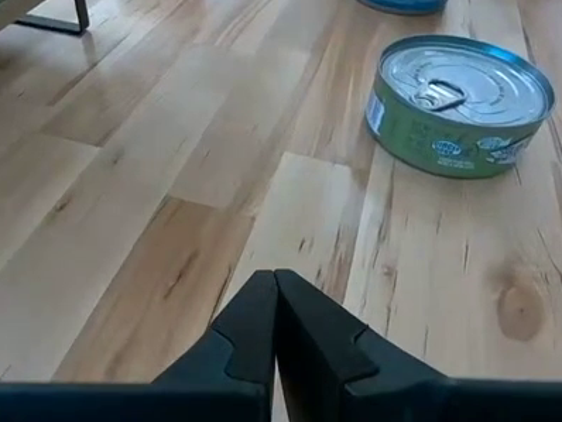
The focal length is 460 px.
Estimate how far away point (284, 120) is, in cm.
25.0
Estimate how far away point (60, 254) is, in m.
0.185
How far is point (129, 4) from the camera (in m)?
0.344
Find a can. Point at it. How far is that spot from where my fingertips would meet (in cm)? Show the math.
Where the fingertips would meet: pixel (278, 293), depth ≈ 11.0 cm
Can: pixel (461, 102), depth ≈ 21.1 cm
Forward = object depth - fingertip depth = 21.1 - 11.0 = 10.1 cm
Right of the fingertips ≈ 9.4 cm
Down from the fingertips ≈ -7.1 cm
Straight-line distance = √(forward² + right² + down²) = √(10.1² + 9.4² + (-7.1)²) = 15.5 cm
